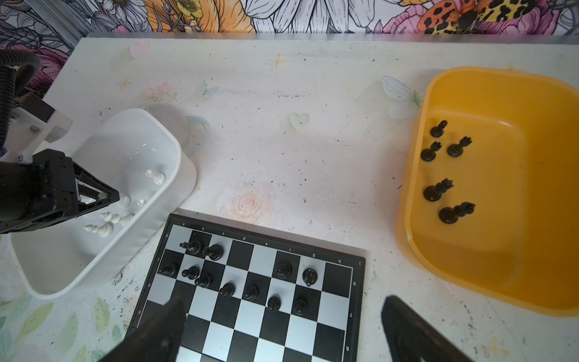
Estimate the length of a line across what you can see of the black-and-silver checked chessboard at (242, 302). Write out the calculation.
Real size ~ 28.0 cm
Edges: (145, 281), (358, 329)
Size in the image = sqrt((358 - 145)**2 + (329 - 281)**2) = 218 px
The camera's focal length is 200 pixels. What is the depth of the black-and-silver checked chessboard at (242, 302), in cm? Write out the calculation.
Depth = focal length * real size / size in the image = 200 * 28.0 / 218 = 25.7 cm
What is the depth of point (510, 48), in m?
0.327
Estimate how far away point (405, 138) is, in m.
0.306
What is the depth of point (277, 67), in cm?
38.7
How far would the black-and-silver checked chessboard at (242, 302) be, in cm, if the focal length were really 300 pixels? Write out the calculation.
Depth = focal length * real size / size in the image = 300 * 28.0 / 218 = 38.5 cm
